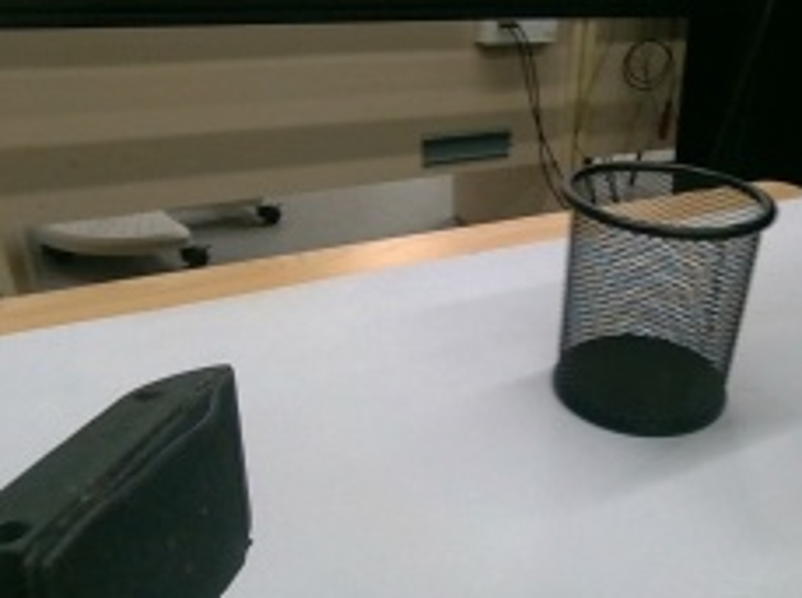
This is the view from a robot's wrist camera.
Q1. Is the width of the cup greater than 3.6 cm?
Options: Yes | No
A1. Yes

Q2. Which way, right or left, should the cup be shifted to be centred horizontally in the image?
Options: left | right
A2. left

